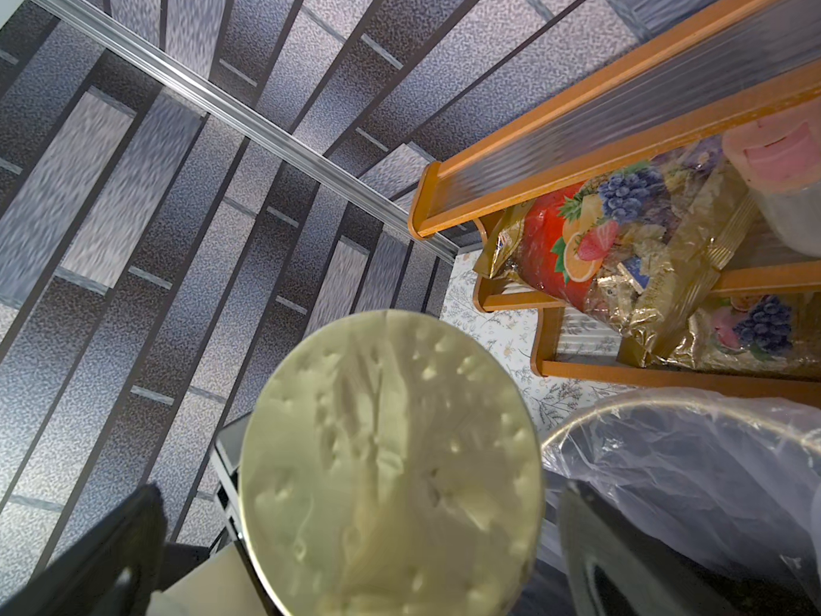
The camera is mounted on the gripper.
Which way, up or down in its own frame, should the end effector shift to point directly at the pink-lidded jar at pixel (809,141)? up
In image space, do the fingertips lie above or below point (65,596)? above
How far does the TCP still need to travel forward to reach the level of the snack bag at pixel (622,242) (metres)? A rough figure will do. 0.28 m
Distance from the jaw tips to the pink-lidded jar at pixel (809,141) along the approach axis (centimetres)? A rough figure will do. 18 cm
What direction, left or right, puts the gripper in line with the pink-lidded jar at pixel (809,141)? right
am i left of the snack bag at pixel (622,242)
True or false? true
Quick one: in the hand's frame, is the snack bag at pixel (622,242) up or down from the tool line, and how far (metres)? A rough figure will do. down by 0.05 m
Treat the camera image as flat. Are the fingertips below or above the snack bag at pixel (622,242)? below
